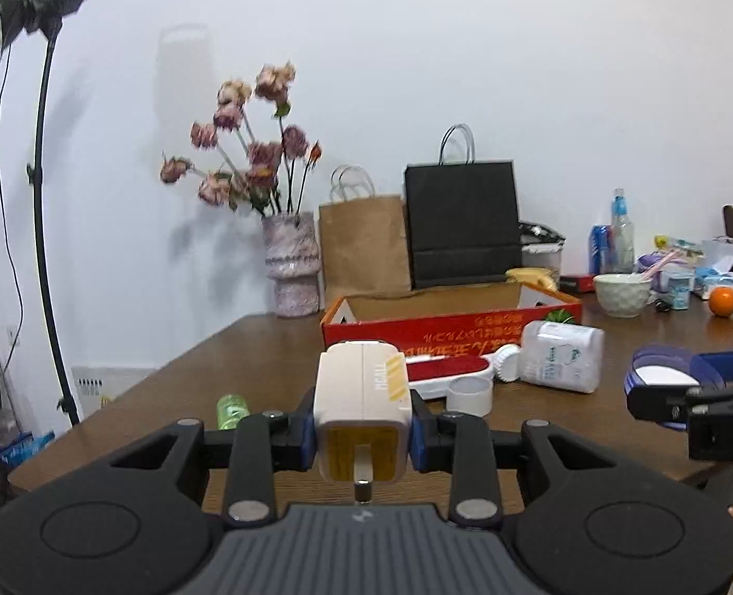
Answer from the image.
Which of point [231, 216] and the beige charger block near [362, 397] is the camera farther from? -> Point [231, 216]
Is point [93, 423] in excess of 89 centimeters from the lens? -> No
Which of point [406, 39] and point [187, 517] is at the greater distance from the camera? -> Point [406, 39]
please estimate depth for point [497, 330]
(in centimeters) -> 45.3 centimeters
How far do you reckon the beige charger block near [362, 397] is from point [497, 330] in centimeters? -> 36.6 centimeters
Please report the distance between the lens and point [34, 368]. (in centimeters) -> 112.7 centimeters
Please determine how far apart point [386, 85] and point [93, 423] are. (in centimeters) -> 96.7 centimeters
